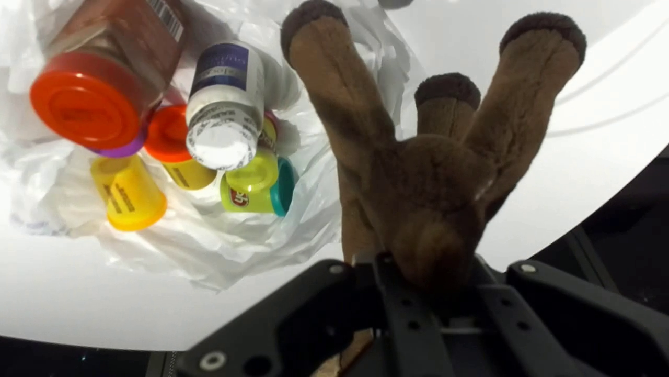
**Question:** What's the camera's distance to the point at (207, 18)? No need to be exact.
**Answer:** 0.25 m from the camera.

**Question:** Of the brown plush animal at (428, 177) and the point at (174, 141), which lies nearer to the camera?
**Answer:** The brown plush animal at (428, 177) sits closer.

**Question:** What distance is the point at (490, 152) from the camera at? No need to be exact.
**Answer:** Its depth is about 0.12 m.

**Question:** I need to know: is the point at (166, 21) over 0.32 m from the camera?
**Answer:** no

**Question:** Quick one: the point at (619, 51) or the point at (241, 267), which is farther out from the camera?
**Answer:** The point at (241, 267), it's more distant.

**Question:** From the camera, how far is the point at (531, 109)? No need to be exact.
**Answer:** Approximately 0.12 m.

